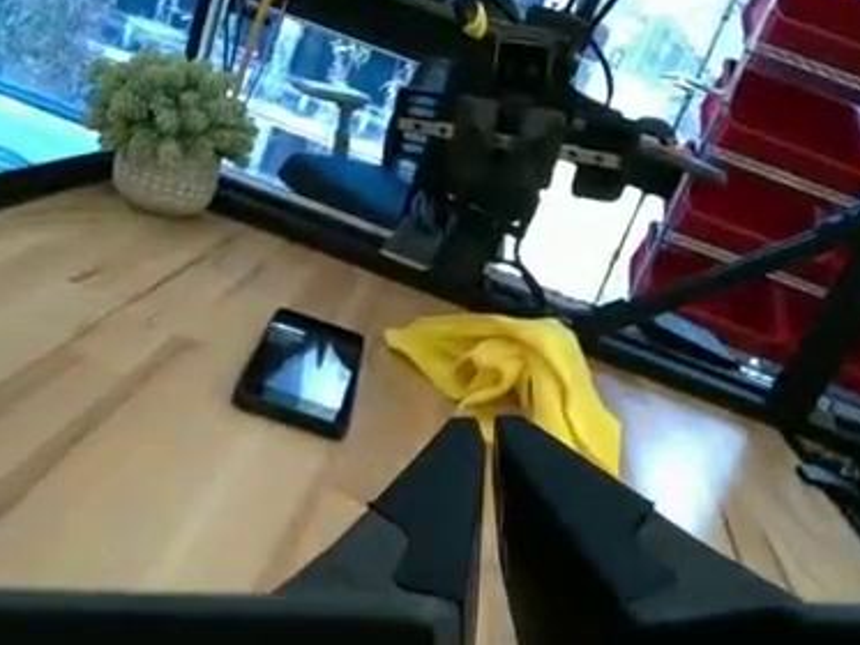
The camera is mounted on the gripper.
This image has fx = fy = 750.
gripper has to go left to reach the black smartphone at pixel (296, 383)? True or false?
True.
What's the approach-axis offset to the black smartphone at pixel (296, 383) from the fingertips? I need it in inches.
14.6 inches forward.
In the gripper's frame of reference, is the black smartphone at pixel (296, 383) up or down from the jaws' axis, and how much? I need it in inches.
6.3 inches down.
